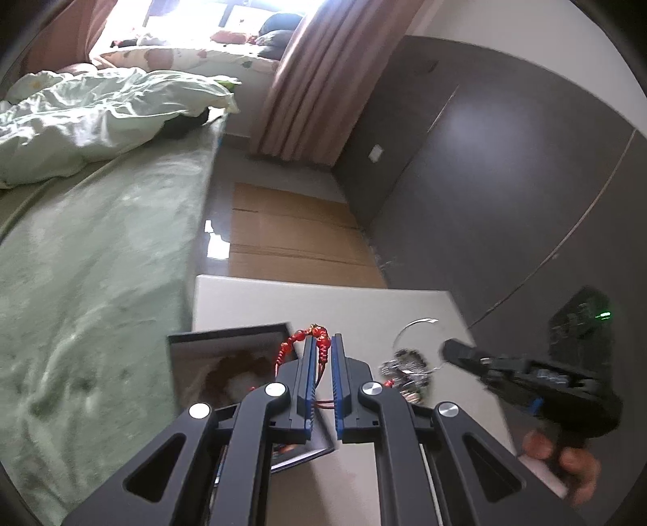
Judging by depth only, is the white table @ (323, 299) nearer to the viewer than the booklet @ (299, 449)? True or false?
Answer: false
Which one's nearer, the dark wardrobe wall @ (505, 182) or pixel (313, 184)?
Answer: the dark wardrobe wall @ (505, 182)
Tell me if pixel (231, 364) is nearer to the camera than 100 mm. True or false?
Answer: false
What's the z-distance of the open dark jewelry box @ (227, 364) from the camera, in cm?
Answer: 20.1 cm
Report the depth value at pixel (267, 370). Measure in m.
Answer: 0.221 m
